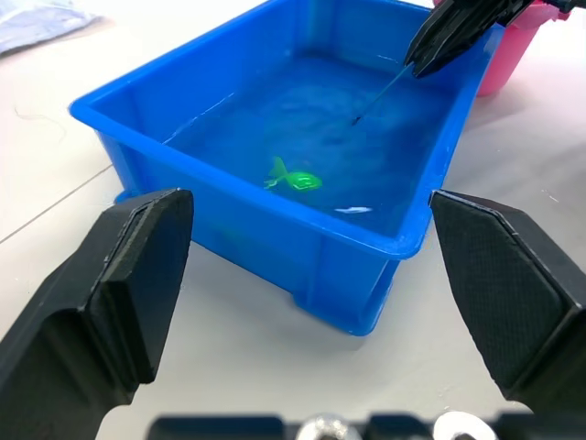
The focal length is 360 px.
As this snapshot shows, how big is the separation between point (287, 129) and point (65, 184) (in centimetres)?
17.5

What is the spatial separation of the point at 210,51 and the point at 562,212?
0.30m

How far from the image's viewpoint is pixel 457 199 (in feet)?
0.28

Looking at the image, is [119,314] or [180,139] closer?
[119,314]

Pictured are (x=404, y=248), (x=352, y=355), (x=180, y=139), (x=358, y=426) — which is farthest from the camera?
(x=180, y=139)

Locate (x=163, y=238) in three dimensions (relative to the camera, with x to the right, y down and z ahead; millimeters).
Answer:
(-26, 4, 72)

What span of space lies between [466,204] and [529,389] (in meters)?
0.04

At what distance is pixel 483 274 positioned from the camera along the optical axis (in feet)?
0.24

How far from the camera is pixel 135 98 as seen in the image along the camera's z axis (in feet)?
0.76

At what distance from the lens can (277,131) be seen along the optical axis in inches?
11.74

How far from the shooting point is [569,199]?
11.10 inches

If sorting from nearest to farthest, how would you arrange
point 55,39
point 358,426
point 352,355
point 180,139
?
point 358,426, point 352,355, point 180,139, point 55,39

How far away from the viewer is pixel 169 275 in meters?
0.08

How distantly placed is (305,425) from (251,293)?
16.3 cm

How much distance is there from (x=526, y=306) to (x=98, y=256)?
0.245ft

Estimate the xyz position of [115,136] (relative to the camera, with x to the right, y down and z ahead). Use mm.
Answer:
(-92, -43, 186)

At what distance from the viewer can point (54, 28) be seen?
0.43 metres

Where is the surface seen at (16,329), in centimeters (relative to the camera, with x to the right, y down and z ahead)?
(-4.0, 1.6, 5.2)

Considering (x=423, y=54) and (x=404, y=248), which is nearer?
(x=404, y=248)

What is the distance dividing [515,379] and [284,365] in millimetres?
137

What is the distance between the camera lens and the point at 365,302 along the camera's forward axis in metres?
0.19

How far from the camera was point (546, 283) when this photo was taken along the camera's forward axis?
5.8 centimetres

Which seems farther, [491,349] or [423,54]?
[423,54]
